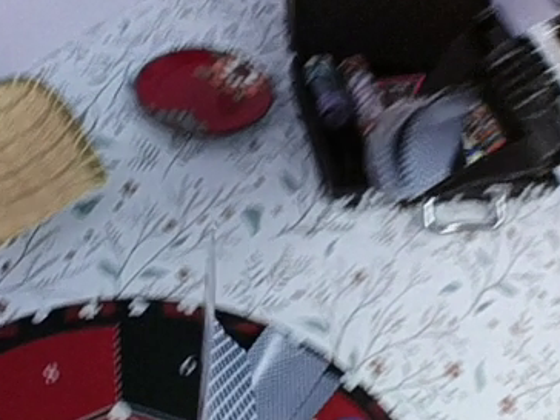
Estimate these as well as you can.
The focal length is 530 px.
Q1. What's the z-distance of point (322, 359) from the camera?
A. 0.187 m
B. 0.124 m
C. 0.280 m
D. 0.421 m
A1. D.

Q2. Measure point (373, 326) to point (322, 359), straight line.
A. 0.059 m
B. 0.122 m
C. 0.175 m
D. 0.085 m
A2. A.

Q3. Verify: point (416, 283) has smaller depth from the camera than point (5, 277).
A. Yes
B. No
A3. B.

Q4. How much is the distance from point (174, 368) to point (286, 183)?
A. 0.153 m
B. 0.224 m
A4. B.

Q5. What's the camera's distance to point (136, 313)?
A. 0.419 m
B. 1.771 m
C. 0.862 m
A5. A.

Q6. depth of point (373, 326)
A. 0.451 m
B. 0.706 m
A6. A.

Q7. distance camera point (286, 183)
A. 0.535 m
B. 0.275 m
C. 0.141 m
A7. A.

